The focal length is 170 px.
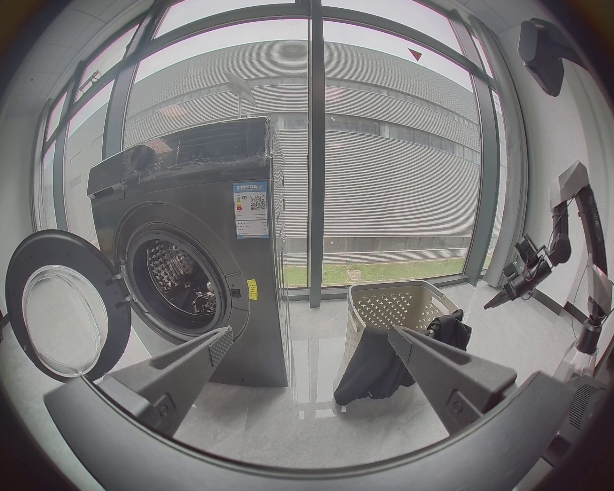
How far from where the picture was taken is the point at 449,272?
1.228 metres

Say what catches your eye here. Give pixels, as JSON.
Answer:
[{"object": "drum", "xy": [173, 281]}]

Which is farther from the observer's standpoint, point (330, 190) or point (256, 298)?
point (330, 190)

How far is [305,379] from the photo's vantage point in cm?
56.6

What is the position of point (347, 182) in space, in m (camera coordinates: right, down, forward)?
(0.243, -0.380, 0.947)

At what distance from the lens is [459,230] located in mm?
1106

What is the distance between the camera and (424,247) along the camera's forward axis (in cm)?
112.8

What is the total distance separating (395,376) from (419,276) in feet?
3.516

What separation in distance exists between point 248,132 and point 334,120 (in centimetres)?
80.3

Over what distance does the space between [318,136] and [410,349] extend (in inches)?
34.43

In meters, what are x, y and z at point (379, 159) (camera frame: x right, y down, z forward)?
(0.453, -0.531, 0.911)

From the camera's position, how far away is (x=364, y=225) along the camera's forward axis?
1.041 m

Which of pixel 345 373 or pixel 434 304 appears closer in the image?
pixel 345 373

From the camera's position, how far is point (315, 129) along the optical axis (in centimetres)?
70.7

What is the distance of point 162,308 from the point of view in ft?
1.385

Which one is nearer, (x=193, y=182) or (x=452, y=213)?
(x=193, y=182)

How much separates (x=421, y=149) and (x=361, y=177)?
511 millimetres

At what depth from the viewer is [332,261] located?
110.3 centimetres
